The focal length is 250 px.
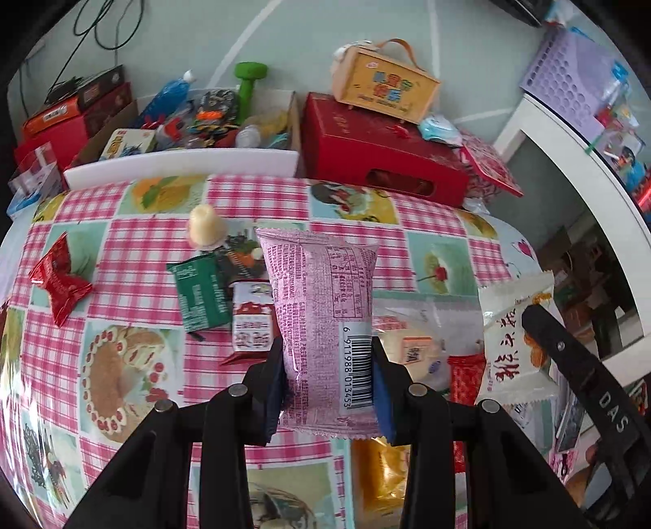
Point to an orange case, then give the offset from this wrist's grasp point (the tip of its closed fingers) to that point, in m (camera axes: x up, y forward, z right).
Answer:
(385, 84), offset (0.437, 0.255, 0.124)

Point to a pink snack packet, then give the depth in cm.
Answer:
(322,309), 10.1 cm

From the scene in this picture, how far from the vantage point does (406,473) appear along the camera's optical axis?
133 mm

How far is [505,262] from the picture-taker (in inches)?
14.20

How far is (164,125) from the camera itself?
0.356m

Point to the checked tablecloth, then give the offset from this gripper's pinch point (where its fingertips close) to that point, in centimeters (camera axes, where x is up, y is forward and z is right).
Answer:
(134, 244), offset (7.4, 8.7, -21.1)

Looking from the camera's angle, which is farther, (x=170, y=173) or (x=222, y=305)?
(x=170, y=173)

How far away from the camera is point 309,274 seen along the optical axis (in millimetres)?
105

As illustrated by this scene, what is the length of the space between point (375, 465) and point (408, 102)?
0.614 metres

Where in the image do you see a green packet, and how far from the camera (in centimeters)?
[199,293], 19.5 centimeters

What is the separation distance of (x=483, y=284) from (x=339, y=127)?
351 millimetres

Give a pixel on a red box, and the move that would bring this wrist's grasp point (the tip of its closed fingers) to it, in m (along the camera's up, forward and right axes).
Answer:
(383,151), offset (0.255, 0.248, 0.100)

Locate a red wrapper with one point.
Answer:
(59, 279)

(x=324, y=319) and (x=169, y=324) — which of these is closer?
(x=324, y=319)

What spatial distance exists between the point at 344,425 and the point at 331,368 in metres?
0.028

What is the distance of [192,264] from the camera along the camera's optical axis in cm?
20.7

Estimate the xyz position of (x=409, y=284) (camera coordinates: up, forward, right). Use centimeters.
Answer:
(-0.6, 29.0, 10.2)

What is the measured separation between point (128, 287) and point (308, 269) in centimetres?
21.6

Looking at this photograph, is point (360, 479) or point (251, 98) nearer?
point (360, 479)

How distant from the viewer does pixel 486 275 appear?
0.334 metres

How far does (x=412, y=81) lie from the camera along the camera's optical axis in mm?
375

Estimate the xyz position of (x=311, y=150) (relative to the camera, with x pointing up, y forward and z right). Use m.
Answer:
(0.231, 0.404, -0.023)

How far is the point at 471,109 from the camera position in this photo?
1.653 feet
